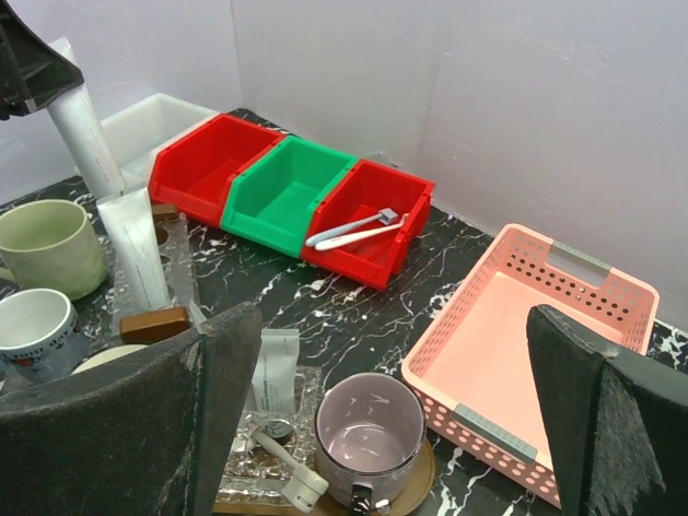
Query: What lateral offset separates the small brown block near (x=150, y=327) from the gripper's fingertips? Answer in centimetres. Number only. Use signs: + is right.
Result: -24.4
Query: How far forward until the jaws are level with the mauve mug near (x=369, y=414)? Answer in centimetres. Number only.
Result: 8.7
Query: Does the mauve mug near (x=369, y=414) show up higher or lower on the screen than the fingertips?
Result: lower
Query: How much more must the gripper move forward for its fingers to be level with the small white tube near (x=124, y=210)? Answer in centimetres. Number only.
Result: 22.4
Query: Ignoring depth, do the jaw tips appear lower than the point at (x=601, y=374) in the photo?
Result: no
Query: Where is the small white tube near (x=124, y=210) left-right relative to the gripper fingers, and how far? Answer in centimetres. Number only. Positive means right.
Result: -25.1
